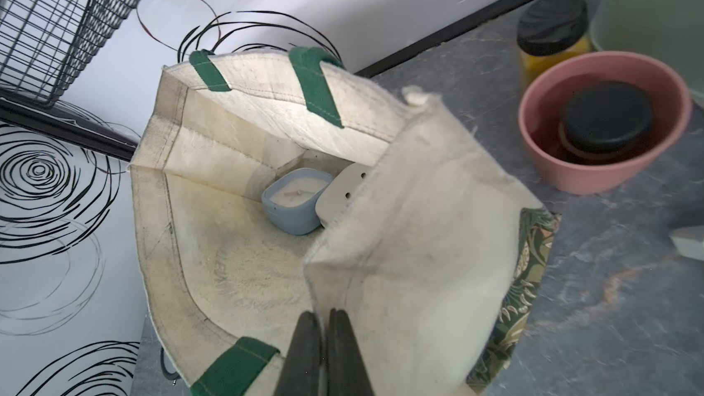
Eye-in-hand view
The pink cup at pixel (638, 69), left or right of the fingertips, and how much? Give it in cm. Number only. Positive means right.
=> 19.7
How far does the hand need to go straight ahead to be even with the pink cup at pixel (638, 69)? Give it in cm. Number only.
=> 12.0
